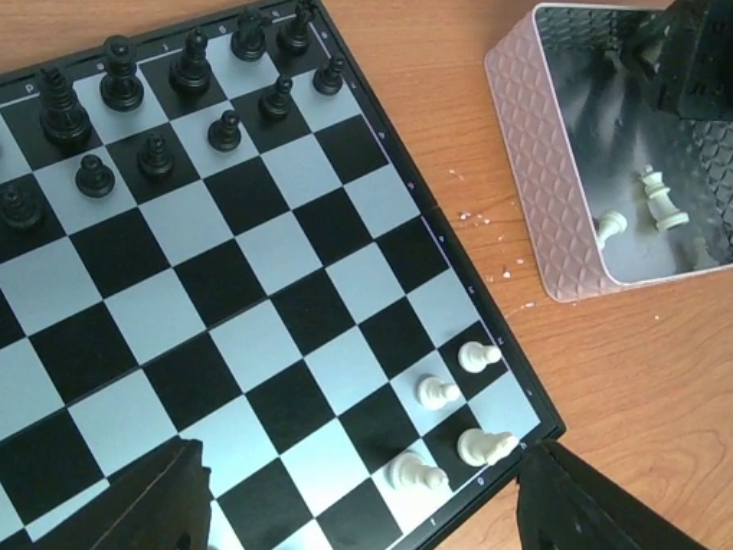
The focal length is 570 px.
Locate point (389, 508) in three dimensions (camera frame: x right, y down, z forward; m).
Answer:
(0.011, 0.108, 0.261)

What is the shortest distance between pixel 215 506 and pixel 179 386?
0.05m

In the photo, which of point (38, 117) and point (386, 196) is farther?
point (386, 196)

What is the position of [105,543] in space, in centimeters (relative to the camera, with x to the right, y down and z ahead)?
(-2.8, 2.9, 6.0)

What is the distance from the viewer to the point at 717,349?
0.39m

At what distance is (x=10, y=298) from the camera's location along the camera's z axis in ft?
0.73

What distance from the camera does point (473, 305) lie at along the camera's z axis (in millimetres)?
303

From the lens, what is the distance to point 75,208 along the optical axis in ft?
0.78

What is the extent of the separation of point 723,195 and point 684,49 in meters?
0.14

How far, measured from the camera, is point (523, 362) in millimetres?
308

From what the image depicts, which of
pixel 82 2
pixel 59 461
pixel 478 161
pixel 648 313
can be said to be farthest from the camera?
pixel 648 313

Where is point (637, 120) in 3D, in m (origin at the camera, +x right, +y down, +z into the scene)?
(0.194, -0.111, 0.403)

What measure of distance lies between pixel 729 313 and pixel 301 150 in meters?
0.32

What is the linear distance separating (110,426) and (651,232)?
34.9cm

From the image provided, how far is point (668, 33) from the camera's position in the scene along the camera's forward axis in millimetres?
327

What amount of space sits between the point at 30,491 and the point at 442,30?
33.1 centimetres

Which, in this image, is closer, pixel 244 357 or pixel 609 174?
pixel 244 357

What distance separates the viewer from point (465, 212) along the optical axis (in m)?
0.33

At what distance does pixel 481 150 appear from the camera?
13.71 inches

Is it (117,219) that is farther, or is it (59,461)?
(117,219)

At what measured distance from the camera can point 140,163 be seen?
0.25 m

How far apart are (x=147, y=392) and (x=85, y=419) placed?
2.5 centimetres

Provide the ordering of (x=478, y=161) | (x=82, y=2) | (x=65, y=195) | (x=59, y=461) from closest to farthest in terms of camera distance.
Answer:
(x=59, y=461), (x=65, y=195), (x=82, y=2), (x=478, y=161)
